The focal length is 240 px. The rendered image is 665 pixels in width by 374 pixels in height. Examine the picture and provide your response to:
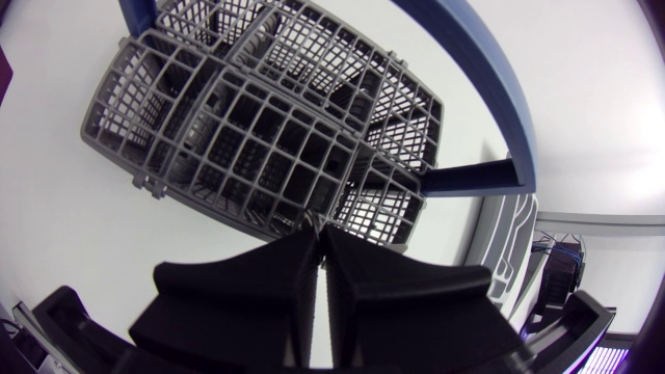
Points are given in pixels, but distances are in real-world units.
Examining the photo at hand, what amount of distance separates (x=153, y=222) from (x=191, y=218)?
0.043 m

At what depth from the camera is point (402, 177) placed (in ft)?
0.498

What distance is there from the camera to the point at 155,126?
0.179 meters

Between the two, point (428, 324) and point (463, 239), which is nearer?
point (428, 324)

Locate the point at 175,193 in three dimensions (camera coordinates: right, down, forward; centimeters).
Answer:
(-7.2, 1.2, 9.8)

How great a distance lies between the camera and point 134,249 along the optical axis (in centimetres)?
17.3

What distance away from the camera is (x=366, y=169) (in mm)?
140

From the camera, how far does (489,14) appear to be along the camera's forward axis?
0.363 m

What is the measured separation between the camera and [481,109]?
40.8 cm

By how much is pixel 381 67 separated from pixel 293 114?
7.8 centimetres

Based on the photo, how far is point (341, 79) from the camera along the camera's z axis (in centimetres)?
13.6

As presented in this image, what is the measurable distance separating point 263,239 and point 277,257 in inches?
2.27

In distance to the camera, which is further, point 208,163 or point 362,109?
point 362,109

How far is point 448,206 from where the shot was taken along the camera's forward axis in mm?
342

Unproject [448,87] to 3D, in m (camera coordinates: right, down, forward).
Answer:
(0.225, -0.146, 0.362)

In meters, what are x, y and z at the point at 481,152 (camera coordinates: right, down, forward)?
(0.320, -0.034, 0.396)

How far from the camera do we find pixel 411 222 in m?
0.151

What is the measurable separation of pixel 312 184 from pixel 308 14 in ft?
0.376

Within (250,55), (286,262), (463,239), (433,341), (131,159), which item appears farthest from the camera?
(463,239)

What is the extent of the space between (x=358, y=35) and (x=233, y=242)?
215 mm

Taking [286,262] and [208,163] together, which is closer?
[286,262]

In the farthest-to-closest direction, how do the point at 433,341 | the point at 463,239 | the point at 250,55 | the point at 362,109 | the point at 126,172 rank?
the point at 463,239, the point at 126,172, the point at 362,109, the point at 250,55, the point at 433,341
